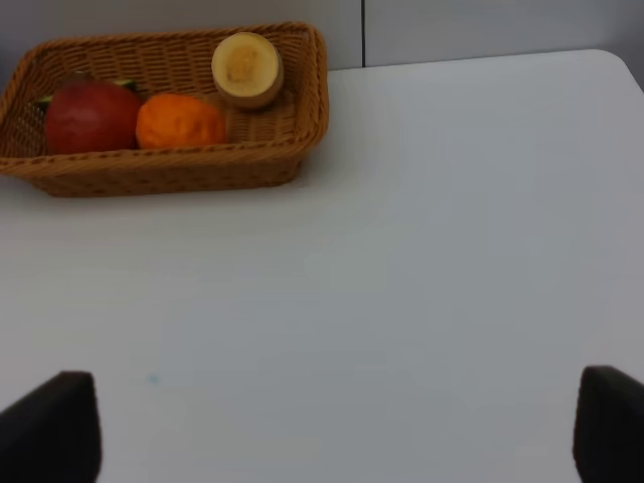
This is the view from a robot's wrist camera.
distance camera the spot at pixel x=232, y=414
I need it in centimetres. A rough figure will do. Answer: The distance between the lens and the spot at pixel x=232, y=414 is 40 cm.
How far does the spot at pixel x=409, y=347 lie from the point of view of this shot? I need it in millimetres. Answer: The z-distance from the camera to the spot at pixel x=409, y=347 is 418 mm.
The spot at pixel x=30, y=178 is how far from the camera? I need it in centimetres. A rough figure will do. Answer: The camera sees the spot at pixel x=30, y=178 at a depth of 50 cm.
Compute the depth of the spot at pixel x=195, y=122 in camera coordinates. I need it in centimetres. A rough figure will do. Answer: The depth of the spot at pixel x=195, y=122 is 49 cm.
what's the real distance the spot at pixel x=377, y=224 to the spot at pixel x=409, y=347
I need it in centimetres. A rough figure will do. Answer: The estimated distance from the spot at pixel x=409, y=347 to the spot at pixel x=377, y=224 is 12 cm.
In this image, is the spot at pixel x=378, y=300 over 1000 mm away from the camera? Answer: No.
